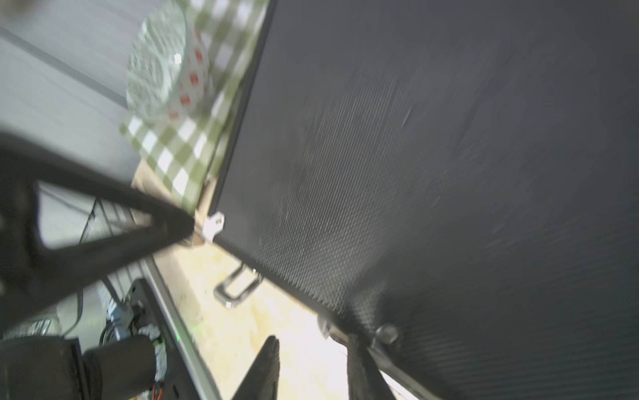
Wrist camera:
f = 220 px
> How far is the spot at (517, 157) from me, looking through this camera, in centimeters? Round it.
9 centimeters
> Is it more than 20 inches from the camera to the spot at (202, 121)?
no
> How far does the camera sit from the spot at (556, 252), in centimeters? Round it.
8 centimeters
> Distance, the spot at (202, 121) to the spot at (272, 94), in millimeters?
156 millimeters
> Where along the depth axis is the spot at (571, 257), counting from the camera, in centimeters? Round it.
8 centimeters
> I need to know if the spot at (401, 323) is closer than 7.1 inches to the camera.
yes
